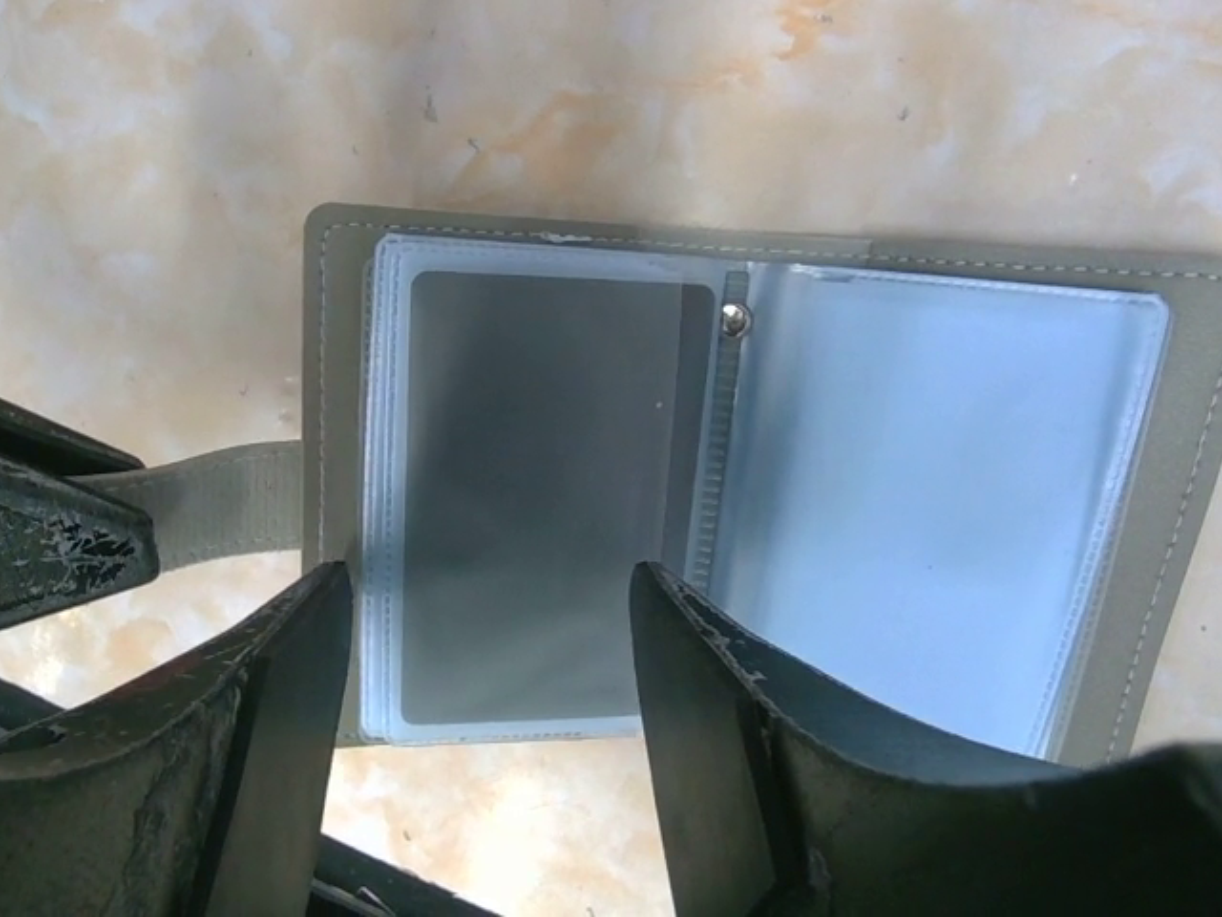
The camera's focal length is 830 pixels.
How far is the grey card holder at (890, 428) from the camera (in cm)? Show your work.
Real size ≈ 15.8 cm
Edges: (305, 471), (1199, 524)
Apparent size = √((1199 − 305)² + (524 − 471)²) = 896 px
Depth = focal length × real size ÷ apparent size = 830 × 15.8 ÷ 896 = 14.6 cm
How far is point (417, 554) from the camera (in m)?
0.151
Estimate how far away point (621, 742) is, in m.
0.185
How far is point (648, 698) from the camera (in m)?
0.132
